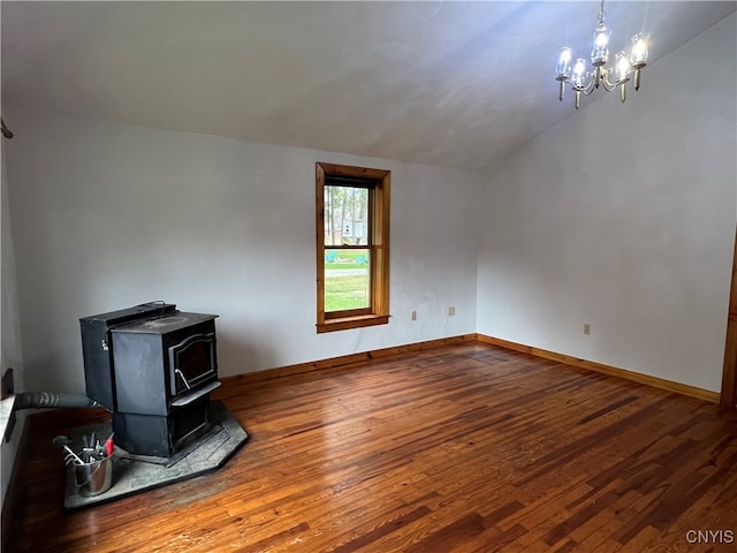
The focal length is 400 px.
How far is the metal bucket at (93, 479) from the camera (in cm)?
201.4
